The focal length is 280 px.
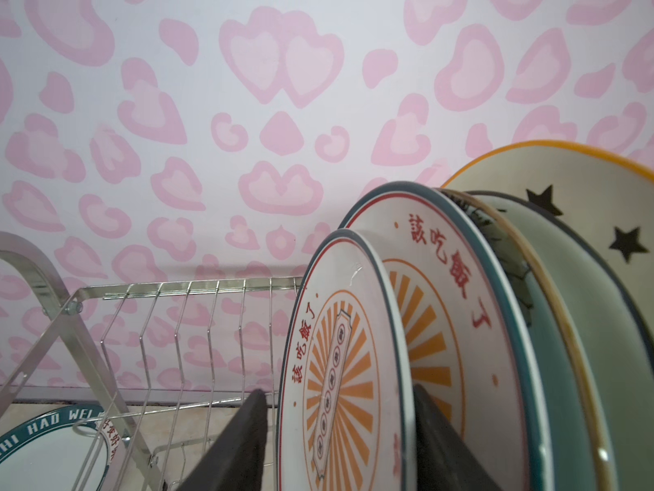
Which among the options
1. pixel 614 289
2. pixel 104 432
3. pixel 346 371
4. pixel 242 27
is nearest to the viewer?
pixel 614 289

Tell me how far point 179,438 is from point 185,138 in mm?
429

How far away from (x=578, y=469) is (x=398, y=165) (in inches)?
11.80

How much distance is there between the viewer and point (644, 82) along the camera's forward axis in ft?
0.927

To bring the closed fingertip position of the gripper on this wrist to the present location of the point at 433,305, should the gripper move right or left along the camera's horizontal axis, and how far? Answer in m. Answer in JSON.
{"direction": "right", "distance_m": 0.042}

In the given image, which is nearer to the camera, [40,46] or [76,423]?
[40,46]

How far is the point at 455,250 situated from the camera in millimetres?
100

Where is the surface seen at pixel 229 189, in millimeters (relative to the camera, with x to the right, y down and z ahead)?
(-119, -64, 341)

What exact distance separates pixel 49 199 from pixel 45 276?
0.207 metres

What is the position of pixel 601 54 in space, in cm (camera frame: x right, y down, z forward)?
(28.2, -18.3, 27.2)

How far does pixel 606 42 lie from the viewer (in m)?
0.268

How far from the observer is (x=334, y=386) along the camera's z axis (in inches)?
5.96

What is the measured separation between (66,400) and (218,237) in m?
0.414

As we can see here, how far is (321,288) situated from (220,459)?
0.123m

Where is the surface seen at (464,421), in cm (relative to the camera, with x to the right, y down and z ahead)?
(4.7, 5.6, 9.2)

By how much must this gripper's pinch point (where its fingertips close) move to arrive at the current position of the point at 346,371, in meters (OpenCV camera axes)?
(0.008, 0.010, 0.047)

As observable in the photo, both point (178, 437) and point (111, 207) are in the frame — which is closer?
point (111, 207)

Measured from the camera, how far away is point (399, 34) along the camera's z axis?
26.8 cm

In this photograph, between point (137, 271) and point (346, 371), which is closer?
point (346, 371)

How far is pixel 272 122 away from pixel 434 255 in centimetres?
25.6

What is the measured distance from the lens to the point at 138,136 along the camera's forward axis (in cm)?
31.0

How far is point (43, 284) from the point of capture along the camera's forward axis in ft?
0.663

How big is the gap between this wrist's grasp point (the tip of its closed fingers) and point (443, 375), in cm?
4.4

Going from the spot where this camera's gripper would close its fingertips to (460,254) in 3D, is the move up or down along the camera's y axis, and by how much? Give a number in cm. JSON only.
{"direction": "up", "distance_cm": 4.8}

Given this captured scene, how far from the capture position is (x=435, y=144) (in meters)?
0.316

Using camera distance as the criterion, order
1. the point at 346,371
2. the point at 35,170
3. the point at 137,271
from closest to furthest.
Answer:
the point at 346,371 < the point at 35,170 < the point at 137,271

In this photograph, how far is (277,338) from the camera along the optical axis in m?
0.466
